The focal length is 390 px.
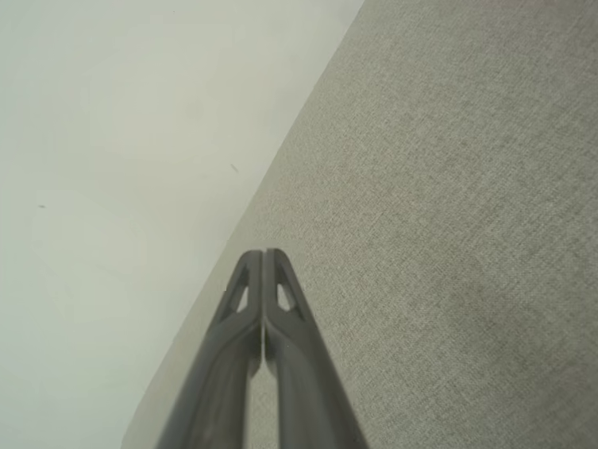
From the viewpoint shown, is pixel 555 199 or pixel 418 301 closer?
pixel 555 199

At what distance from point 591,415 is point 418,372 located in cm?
7.0

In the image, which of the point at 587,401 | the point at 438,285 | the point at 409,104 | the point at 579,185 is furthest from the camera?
the point at 409,104

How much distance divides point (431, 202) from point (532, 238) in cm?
6.4

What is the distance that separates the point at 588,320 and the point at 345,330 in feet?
0.429

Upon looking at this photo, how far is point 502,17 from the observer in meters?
0.227

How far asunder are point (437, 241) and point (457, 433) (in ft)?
0.301

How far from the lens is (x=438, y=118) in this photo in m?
0.243

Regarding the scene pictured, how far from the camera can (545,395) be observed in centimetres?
14.0

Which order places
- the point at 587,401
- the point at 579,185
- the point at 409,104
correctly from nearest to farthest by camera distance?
the point at 587,401 → the point at 579,185 → the point at 409,104

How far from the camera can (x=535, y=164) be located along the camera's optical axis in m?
0.177

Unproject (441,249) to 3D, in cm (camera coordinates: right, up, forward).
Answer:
(7.2, -1.3, 20.2)

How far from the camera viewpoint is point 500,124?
0.201m

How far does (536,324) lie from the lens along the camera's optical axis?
15.2 cm

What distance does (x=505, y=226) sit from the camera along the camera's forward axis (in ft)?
0.584

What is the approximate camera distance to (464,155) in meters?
0.214

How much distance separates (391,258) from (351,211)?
0.215ft

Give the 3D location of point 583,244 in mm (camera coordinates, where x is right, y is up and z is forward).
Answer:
(106, -7, 149)

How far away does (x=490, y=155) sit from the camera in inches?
7.88

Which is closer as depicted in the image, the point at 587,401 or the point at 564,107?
the point at 587,401

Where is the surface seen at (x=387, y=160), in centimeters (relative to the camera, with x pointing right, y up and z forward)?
(6.0, 4.4, 27.4)

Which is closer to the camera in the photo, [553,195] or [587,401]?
[587,401]

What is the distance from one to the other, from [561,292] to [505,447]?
62 mm
